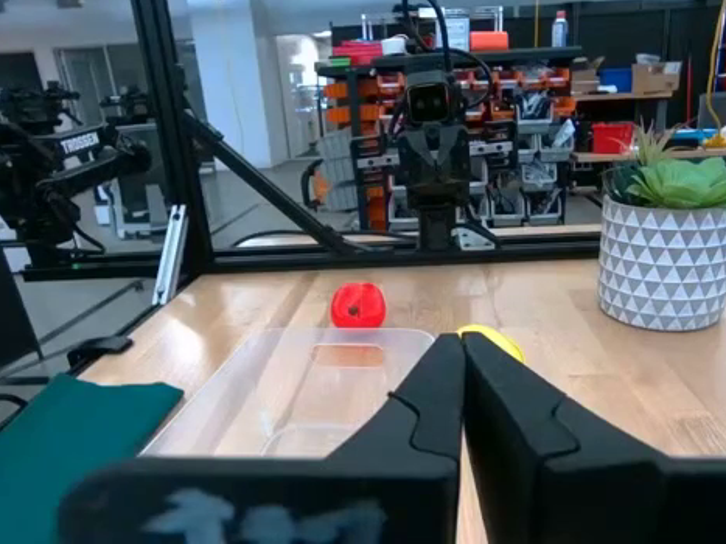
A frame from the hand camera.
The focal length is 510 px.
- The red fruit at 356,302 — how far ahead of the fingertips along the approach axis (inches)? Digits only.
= 15.1
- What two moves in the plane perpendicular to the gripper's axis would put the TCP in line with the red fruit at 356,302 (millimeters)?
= left: 67, then down: 164
